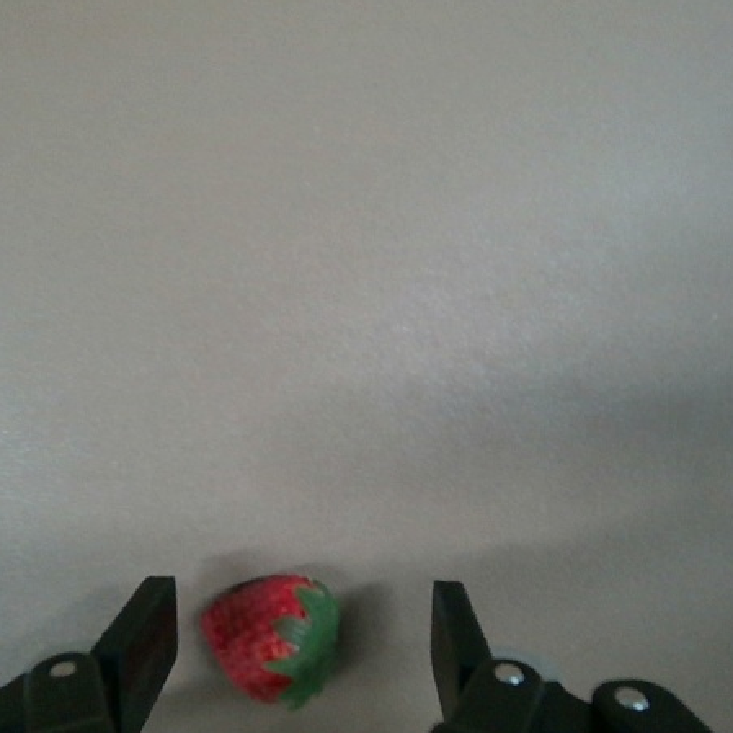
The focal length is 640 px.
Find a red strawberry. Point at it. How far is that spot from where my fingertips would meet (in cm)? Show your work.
Where the fingertips would meet: at (303, 631), depth ≈ 16.4 cm
Red strawberry: at (270, 637), depth ≈ 15.2 cm
Ahead = object depth - fingertip depth = 15.2 - 16.4 = -1.2 cm
Right of the fingertips ≈ -0.7 cm
Down from the fingertips ≈ -0.3 cm
Total distance = √(ahead² + right² + down²) = √((-1.2)² + (-0.7)² + (-0.3)²) = 1.4 cm
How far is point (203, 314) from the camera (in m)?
0.182
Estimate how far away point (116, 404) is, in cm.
17.6
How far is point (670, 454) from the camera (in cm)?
19.8
